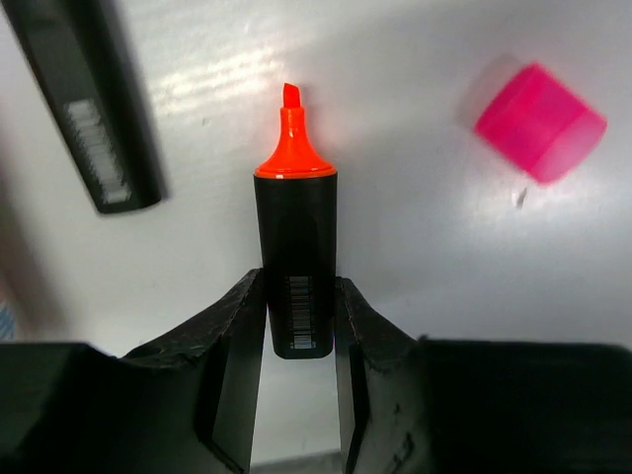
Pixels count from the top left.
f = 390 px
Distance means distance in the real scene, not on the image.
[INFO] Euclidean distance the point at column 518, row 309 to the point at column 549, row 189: 5.1 centimetres
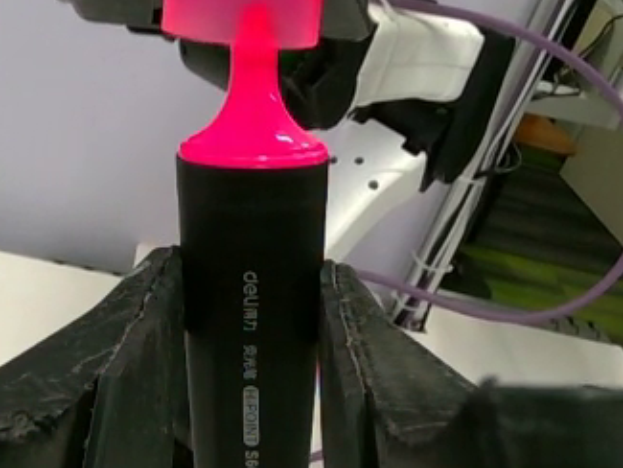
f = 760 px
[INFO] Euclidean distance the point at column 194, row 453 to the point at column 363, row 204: 45.2 centimetres
